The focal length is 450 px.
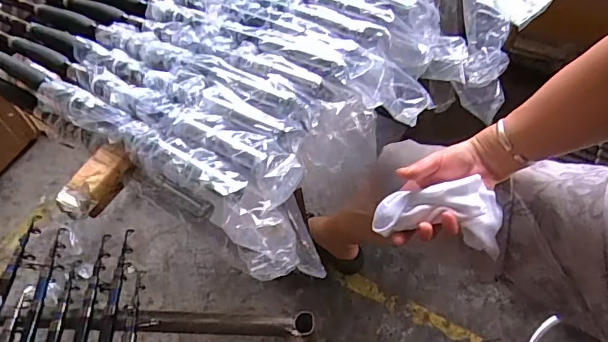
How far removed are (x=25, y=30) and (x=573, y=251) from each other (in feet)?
2.374

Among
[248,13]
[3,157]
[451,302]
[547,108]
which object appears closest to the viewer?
[547,108]

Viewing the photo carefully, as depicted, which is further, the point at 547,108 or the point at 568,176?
the point at 568,176

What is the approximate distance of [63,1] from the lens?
2.077 feet

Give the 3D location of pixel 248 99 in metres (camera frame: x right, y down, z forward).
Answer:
(-0.062, -0.082, 0.516)

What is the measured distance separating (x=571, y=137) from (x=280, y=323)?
366 millimetres

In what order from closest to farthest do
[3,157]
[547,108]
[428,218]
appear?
[547,108]
[428,218]
[3,157]

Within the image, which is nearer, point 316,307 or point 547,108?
point 547,108

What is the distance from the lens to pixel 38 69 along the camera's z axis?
57.1cm

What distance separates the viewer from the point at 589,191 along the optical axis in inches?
19.55

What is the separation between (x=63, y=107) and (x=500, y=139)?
50.3 centimetres

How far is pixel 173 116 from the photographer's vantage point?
505 millimetres

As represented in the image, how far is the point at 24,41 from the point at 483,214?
60.5 centimetres

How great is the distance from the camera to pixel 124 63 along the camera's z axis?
554 millimetres

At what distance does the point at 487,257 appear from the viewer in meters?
0.552

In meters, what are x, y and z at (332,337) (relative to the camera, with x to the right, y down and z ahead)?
(0.062, 0.358, 0.973)

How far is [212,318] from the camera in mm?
523

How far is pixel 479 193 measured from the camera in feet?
1.677

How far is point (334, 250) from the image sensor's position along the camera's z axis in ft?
3.090

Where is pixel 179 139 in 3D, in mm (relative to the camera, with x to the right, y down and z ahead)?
(-133, -33, 484)

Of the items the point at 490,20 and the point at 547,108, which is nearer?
the point at 547,108

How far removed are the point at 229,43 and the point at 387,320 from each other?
706 mm

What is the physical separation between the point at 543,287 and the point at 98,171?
0.513 meters
